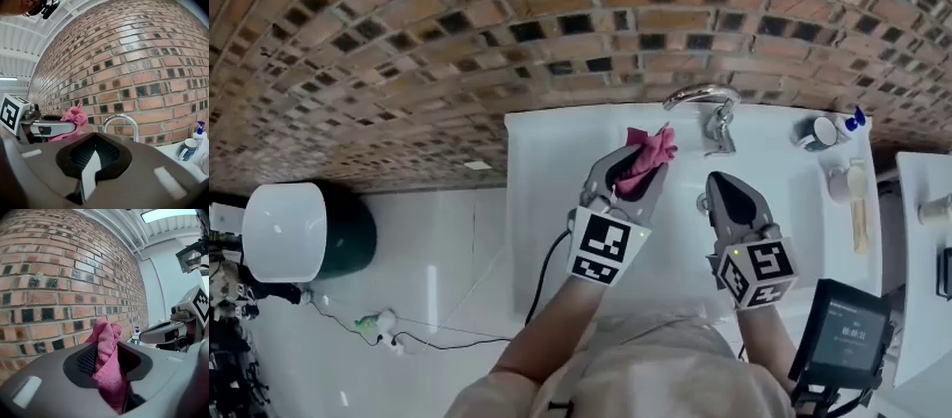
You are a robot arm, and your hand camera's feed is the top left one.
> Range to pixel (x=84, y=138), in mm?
Estimated at 81 mm.
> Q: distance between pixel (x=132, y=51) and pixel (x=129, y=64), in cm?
Best guess: 8 cm.
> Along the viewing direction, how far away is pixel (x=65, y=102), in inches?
I'd say 18 in.
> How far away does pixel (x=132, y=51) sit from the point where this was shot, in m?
The depth is 0.25 m.
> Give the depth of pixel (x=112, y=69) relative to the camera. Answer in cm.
I'd say 30 cm.
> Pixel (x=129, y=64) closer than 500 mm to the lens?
yep
